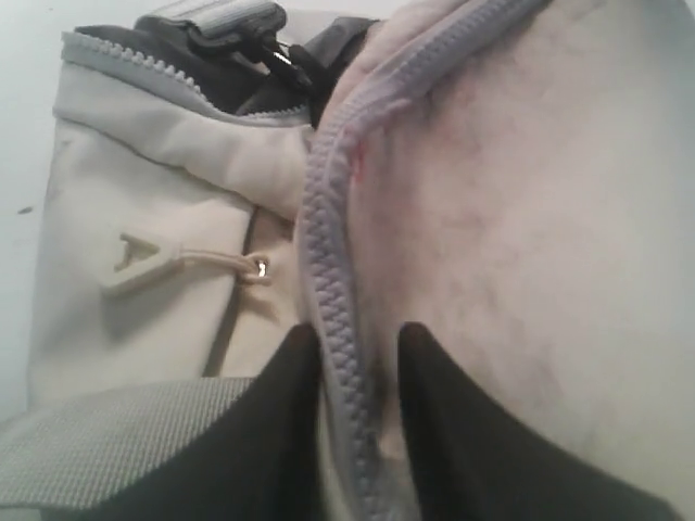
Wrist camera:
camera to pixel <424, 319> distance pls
Pixel <424, 319> sits about 0.146 meters away.
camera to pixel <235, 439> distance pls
Pixel <235, 439> sits about 0.076 meters away.
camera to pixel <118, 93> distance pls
Pixel <118, 93> sits about 0.182 meters away.
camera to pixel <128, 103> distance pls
Pixel <128, 103> sits about 0.181 meters away.
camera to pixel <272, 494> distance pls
Pixel <272, 494> sits about 0.066 meters away.
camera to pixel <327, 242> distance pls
Pixel <327, 242> sits about 0.120 meters away.
